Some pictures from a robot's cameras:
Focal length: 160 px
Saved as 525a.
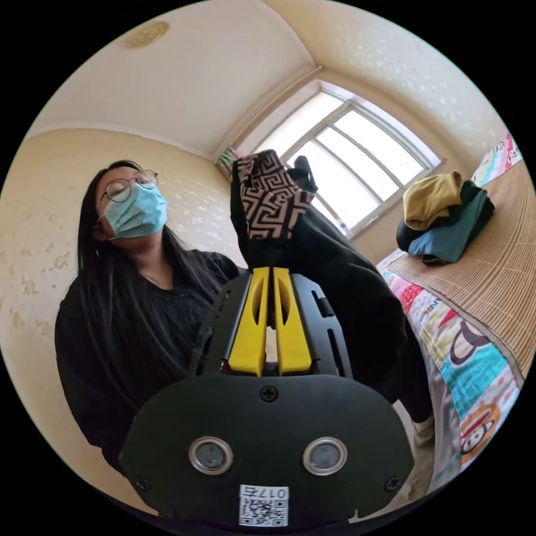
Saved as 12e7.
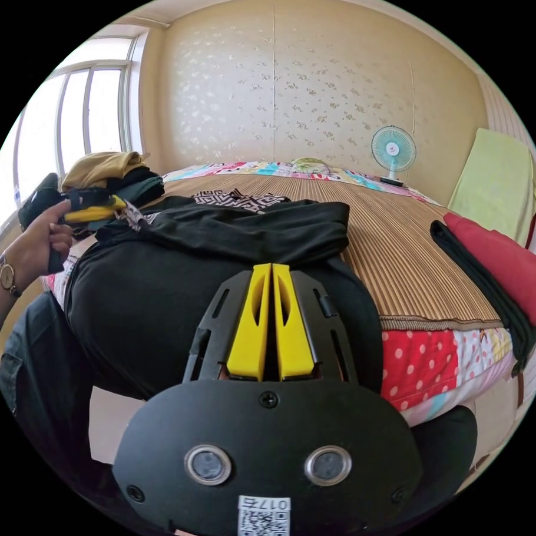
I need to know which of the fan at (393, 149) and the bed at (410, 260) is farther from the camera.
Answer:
The fan.
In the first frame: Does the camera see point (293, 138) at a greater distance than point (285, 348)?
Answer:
Yes.
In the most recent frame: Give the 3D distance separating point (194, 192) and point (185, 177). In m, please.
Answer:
0.64 metres.
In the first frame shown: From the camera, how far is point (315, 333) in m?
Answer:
0.07 metres.
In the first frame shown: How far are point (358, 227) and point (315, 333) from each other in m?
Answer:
1.85 metres.
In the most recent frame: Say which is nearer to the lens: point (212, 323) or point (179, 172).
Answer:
Point (212, 323).
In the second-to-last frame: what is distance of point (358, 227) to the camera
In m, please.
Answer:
1.53 metres.
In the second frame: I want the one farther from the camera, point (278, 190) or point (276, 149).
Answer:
Point (276, 149).
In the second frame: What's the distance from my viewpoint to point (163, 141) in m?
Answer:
1.36 metres.
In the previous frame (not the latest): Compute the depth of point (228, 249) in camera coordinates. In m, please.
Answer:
1.40 metres.
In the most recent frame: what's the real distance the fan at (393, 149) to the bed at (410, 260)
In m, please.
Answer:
1.38 metres.
